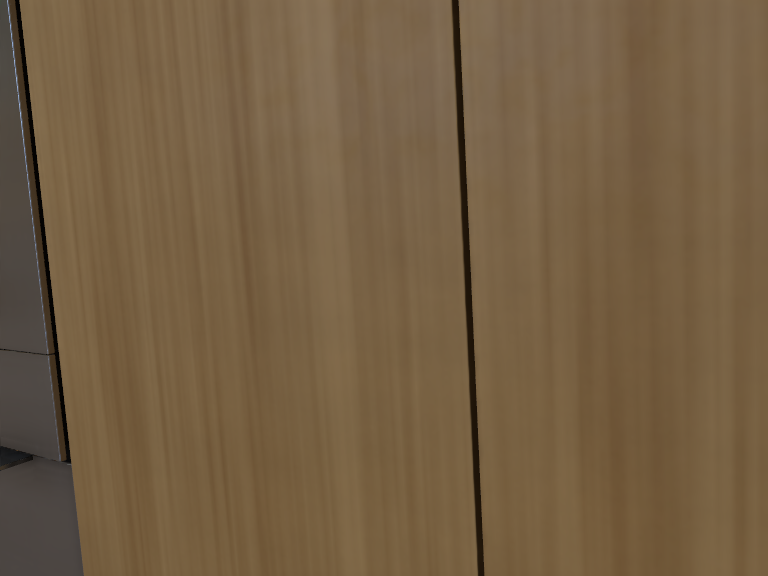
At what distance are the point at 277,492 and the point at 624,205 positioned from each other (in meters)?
0.26

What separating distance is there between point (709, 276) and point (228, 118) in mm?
270

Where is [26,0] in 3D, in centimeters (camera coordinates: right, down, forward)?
(-25.2, -20.2, 51.2)

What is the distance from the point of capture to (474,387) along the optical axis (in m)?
0.35

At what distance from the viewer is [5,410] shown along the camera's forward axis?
1.972ft

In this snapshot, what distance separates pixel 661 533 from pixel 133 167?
0.37m

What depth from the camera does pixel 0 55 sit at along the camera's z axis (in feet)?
1.77

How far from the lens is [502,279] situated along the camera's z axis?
0.33 meters

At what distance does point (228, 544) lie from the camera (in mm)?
465

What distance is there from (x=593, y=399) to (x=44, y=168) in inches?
16.48

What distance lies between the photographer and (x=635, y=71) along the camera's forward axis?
0.29 m

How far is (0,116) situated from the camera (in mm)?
549

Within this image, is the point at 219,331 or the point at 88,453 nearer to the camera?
the point at 219,331

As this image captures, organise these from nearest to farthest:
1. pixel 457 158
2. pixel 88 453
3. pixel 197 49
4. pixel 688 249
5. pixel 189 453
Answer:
1. pixel 688 249
2. pixel 457 158
3. pixel 197 49
4. pixel 189 453
5. pixel 88 453

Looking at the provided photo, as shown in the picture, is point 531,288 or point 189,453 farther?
point 189,453

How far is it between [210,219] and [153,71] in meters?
0.10

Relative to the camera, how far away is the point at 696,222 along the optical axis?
0.930ft

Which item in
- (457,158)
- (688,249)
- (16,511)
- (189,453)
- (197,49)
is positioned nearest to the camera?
(688,249)

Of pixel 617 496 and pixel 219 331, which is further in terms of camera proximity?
pixel 219 331

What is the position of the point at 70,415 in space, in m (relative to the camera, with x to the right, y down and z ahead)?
(-0.236, 0.096, 0.548)

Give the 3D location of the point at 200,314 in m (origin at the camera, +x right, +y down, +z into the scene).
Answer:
(-0.114, 0.016, 0.452)

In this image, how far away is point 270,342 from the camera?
1.381 ft

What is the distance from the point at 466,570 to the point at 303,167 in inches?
8.84
